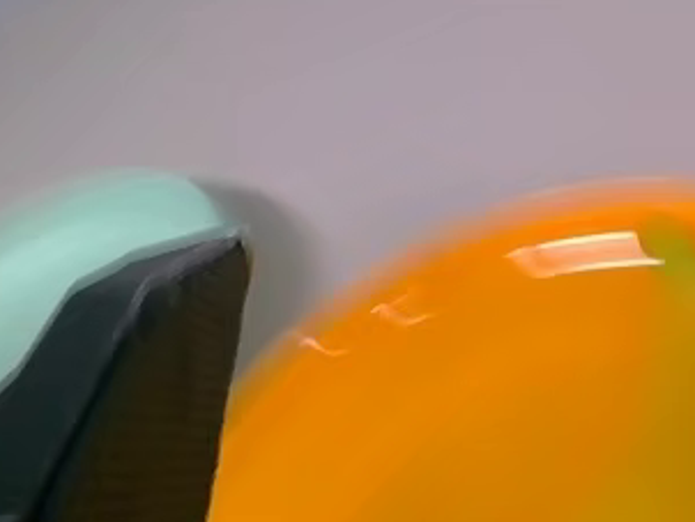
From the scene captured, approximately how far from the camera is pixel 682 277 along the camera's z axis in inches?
8.11

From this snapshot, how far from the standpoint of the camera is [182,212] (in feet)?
1.122

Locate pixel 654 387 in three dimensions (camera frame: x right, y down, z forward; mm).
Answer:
(67, 28, 193)

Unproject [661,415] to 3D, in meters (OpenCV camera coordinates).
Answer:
(0.067, 0.033, 0.188)

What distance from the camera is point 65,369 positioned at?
7.0 centimetres

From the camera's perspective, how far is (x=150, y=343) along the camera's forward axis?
0.076 m

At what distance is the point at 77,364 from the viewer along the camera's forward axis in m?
0.070

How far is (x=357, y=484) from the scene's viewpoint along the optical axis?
0.222 metres

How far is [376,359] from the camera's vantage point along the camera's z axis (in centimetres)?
24.1

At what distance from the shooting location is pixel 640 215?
0.219 meters

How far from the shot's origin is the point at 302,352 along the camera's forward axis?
0.248 meters

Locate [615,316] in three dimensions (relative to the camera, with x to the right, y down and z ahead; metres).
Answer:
(0.064, 0.013, 0.212)
